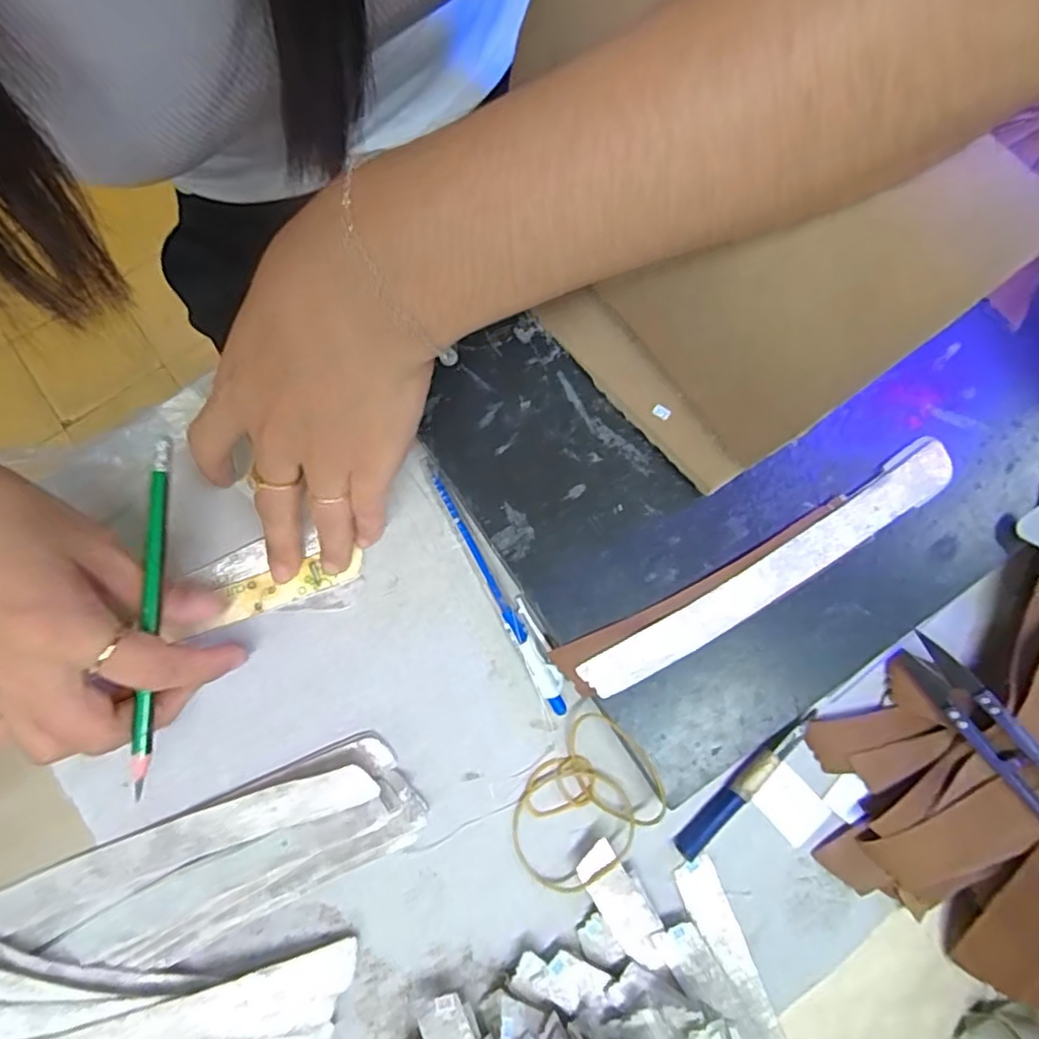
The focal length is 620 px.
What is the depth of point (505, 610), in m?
0.299
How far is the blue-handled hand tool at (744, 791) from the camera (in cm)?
28.5
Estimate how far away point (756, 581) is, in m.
0.280
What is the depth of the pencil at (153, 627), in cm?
25.9
